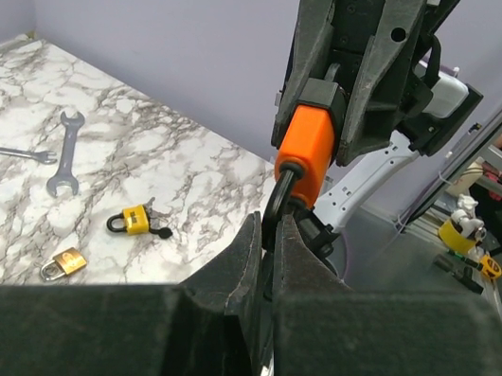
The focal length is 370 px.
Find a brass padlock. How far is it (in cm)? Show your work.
Location: (65, 263)
Endpoints: (56, 254), (67, 275)
Span in the image = sqrt((67 - 56)^2 + (275 - 254)^2) = 24 px
True span: about 3.6 cm
Distance = focal length * true span / span in the image = 370 * 3.6 / 24 = 55.5 cm
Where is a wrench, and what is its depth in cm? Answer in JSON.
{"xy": [63, 178], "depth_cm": 65.4}
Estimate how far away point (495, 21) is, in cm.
67.4
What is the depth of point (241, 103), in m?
0.91
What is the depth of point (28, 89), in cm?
76.4
